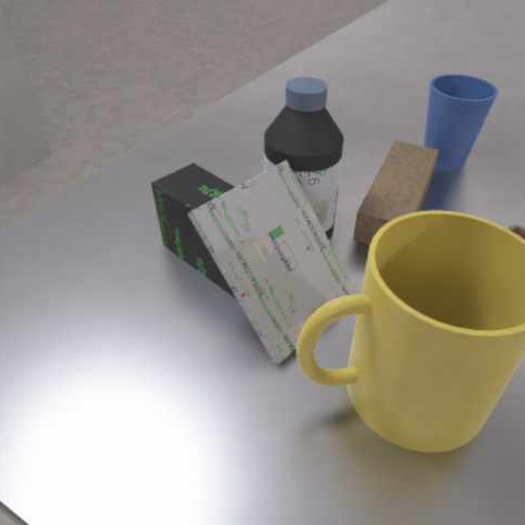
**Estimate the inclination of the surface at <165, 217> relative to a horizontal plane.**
90 deg

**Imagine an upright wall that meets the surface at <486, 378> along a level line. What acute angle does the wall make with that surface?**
0 deg

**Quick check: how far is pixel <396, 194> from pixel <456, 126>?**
114 mm

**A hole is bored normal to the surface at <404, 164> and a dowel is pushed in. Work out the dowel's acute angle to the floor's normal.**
0 deg

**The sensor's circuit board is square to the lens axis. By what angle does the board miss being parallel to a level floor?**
48 deg

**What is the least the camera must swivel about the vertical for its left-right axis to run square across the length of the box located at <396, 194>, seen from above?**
25 deg

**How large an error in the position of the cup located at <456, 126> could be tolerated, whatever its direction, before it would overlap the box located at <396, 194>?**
13 mm

